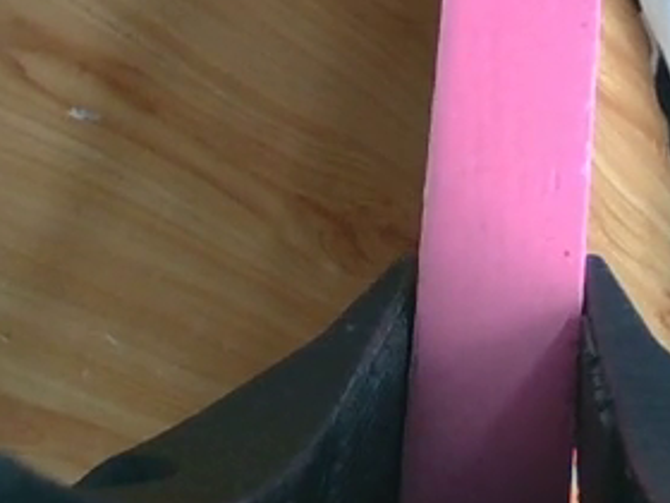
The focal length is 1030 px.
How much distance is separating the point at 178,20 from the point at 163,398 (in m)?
0.118

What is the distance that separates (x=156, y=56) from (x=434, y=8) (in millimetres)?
132

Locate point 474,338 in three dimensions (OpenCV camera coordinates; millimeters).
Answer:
(16, 10, 120)

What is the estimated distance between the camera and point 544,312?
119 millimetres

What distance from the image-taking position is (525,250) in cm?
11.9

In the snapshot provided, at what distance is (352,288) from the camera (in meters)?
0.391

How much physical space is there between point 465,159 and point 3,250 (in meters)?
0.212

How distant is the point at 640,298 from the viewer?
53.0cm

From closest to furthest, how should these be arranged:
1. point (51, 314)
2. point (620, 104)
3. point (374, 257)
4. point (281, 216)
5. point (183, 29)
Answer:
point (51, 314) → point (183, 29) → point (281, 216) → point (374, 257) → point (620, 104)

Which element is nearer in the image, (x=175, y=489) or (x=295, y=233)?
(x=175, y=489)

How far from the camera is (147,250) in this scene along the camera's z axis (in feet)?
1.091

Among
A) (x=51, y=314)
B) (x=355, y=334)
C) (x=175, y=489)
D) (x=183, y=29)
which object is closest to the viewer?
(x=175, y=489)

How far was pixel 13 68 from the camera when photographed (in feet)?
0.990

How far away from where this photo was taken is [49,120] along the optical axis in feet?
1.016

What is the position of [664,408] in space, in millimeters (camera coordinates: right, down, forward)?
(29, 14, 88)

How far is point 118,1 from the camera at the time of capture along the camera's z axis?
12.66 inches

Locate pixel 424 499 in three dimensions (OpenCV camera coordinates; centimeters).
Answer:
(1.1, 2.8, 11.9)

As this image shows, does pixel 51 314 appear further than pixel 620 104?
No

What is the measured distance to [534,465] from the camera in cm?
11.9

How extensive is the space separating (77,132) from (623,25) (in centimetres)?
30.7

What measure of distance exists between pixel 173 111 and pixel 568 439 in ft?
0.786
